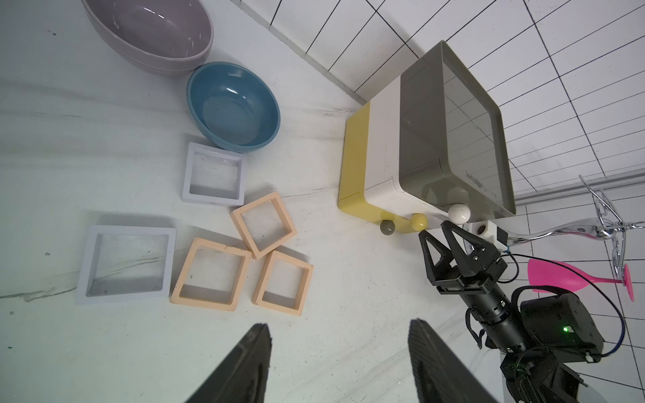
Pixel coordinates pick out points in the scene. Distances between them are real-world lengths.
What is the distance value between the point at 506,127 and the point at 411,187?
0.44 meters

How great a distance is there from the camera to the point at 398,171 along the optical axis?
32.0 centimetres

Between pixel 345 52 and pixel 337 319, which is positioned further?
pixel 345 52

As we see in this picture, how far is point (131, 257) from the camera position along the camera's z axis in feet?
0.80

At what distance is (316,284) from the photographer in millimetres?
370

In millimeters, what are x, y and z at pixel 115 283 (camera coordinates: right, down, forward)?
(-223, 79, 232)

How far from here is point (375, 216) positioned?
429mm

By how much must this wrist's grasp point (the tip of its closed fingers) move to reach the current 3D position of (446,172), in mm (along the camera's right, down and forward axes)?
(132, -83, 168)

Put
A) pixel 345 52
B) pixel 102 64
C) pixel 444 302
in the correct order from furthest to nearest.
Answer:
pixel 444 302, pixel 345 52, pixel 102 64

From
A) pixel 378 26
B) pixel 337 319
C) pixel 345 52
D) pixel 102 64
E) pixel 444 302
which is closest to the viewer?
pixel 102 64

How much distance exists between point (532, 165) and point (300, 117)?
2.243 ft

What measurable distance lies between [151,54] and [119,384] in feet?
1.03

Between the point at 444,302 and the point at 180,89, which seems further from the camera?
the point at 444,302

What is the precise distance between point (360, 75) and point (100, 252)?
51.0 centimetres

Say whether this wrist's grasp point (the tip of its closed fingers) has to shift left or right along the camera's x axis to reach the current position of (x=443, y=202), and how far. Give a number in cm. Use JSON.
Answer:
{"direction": "right", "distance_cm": 16.3}

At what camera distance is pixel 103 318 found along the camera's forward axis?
222mm

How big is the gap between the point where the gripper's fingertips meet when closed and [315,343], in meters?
0.30

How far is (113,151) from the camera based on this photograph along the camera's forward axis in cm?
25.2

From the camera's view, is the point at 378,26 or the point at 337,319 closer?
the point at 337,319

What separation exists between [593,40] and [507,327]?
1.498 feet

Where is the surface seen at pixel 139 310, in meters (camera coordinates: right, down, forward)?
(-0.204, 0.107, 0.238)

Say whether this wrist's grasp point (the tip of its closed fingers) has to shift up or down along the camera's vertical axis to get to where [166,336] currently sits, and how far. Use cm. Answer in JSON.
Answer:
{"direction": "down", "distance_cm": 8.7}

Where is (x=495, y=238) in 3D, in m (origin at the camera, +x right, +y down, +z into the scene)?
(0.252, 0.053, 0.351)

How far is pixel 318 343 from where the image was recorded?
0.35m

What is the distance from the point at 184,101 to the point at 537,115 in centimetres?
69.7

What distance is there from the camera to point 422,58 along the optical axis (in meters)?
0.34

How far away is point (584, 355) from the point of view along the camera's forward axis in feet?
0.85
